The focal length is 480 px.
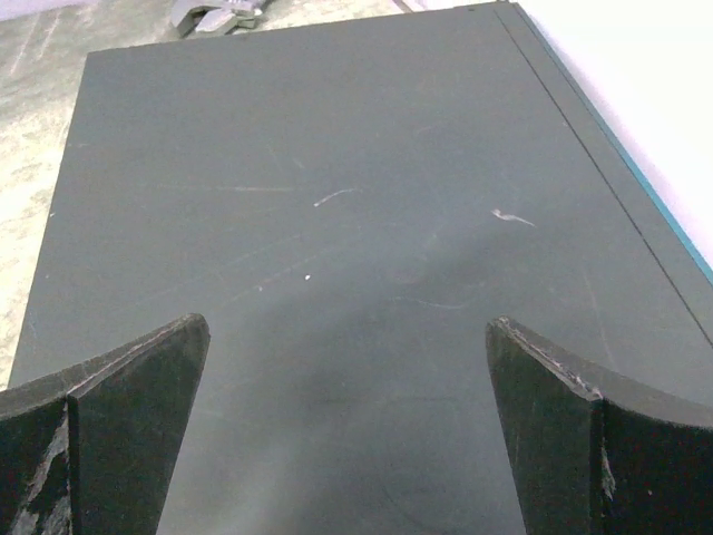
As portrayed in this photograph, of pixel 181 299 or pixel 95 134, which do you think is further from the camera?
pixel 95 134

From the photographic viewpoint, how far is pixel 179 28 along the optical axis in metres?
0.388

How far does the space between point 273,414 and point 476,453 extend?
0.072 metres

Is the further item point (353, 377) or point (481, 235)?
point (481, 235)

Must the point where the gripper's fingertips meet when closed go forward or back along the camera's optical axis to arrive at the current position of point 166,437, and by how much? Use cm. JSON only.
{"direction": "back", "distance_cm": 2.8}

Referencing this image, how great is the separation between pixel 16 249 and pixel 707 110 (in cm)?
39.1

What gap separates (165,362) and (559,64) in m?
0.280

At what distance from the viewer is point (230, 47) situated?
0.309 meters

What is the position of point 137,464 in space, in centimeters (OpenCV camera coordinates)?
(-4.8, 4.3, 10.6)

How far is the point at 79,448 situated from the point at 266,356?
10.3 cm

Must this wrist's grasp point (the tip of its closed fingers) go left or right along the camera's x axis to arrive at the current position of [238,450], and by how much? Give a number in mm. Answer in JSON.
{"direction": "left", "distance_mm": 37}

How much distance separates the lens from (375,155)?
0.816ft

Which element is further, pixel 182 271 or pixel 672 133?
pixel 672 133

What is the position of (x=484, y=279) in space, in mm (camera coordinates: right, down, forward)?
(54, 5, 203)

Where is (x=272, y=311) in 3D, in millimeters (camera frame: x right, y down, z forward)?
(-34, 18, 198)

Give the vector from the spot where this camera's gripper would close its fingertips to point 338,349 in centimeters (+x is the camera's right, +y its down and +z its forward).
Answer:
(-0.4, 1.4, 3.8)

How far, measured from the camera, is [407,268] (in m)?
0.208

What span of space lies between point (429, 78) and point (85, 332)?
223 millimetres

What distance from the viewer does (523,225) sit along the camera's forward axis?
21.9 centimetres

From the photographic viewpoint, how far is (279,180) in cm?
24.1

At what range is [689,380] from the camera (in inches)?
6.89

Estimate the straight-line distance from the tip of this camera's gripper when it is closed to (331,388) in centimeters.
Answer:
4.0

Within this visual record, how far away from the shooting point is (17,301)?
25.8 centimetres

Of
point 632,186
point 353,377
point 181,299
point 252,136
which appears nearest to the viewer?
point 353,377

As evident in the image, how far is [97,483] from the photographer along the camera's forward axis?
91 mm

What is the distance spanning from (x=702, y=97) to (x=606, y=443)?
0.257 m

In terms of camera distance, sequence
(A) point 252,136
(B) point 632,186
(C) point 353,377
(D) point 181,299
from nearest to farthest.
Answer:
1. (C) point 353,377
2. (D) point 181,299
3. (B) point 632,186
4. (A) point 252,136
